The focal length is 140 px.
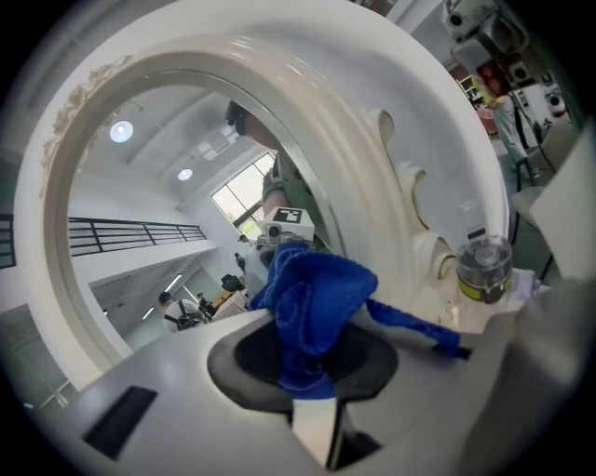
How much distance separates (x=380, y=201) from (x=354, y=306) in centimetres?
6.9

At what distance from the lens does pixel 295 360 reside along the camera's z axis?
0.069 meters

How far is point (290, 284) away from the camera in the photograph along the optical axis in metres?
0.088

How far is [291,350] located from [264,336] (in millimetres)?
19

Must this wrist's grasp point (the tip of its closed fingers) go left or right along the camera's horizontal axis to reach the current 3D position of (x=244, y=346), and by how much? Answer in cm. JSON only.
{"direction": "left", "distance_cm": 3.5}

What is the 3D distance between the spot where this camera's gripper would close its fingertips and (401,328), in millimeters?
71

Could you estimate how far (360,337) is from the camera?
0.204ft

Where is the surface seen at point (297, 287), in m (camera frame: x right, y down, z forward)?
(0.000, 0.032, 0.086)

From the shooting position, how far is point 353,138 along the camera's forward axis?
0.252ft

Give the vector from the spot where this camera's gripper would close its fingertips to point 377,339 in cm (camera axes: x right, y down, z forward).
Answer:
(3.4, 0.0, -5.2)

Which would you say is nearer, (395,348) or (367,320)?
(395,348)

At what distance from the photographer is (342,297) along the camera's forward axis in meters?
0.076

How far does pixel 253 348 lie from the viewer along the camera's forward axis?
63 mm

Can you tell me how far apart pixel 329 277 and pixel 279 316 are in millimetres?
39

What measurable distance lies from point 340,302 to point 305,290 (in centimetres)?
2.2

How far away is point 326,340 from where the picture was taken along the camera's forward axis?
70 millimetres

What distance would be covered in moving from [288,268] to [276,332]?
0.136 feet

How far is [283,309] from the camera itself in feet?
0.268

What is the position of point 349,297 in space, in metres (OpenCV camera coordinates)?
(0.030, 0.035, 0.074)

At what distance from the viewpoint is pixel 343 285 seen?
0.259ft

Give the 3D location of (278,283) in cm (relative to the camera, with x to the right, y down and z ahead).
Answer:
(-1.2, 3.0, 8.9)

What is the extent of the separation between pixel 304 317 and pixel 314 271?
28mm
